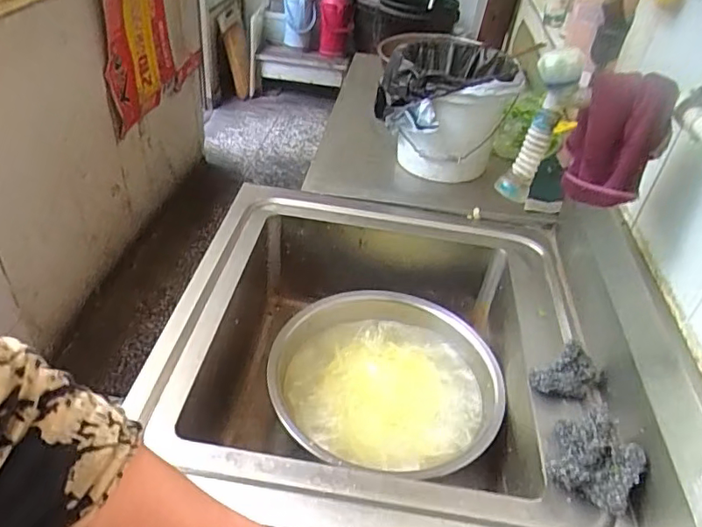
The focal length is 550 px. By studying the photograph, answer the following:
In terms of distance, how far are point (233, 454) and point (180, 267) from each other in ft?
4.817

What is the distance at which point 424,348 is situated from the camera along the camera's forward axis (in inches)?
36.92

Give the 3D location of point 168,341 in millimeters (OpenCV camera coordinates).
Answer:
(-248, 106, 744)

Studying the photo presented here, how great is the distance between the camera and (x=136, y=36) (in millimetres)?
1741

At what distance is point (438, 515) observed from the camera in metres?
0.552

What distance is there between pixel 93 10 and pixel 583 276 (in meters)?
1.427

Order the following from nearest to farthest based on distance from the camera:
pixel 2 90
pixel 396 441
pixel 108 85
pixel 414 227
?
1. pixel 396 441
2. pixel 414 227
3. pixel 2 90
4. pixel 108 85

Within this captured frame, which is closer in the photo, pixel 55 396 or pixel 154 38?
pixel 55 396

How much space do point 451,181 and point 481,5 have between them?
1462 millimetres

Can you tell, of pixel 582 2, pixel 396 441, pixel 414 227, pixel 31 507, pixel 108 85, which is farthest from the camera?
pixel 108 85

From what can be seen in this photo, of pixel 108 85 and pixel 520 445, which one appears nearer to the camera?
pixel 520 445

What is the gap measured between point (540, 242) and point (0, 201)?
4.358ft

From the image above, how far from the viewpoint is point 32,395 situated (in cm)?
31.9

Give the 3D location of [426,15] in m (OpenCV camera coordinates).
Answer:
(0.301, -0.988, 2.181)

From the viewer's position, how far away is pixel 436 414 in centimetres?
83.9

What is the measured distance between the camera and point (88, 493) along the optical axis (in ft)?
1.030

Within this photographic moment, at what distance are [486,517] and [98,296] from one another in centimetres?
145.4

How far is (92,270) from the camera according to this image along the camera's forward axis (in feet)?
5.360

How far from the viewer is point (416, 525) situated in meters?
0.540

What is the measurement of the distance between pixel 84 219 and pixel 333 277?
945 millimetres

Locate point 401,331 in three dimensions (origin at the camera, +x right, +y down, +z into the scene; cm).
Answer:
(8.8, 11.8, 95.4)

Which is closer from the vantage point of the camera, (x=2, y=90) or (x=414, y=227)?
(x=414, y=227)

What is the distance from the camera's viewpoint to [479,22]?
2.249m
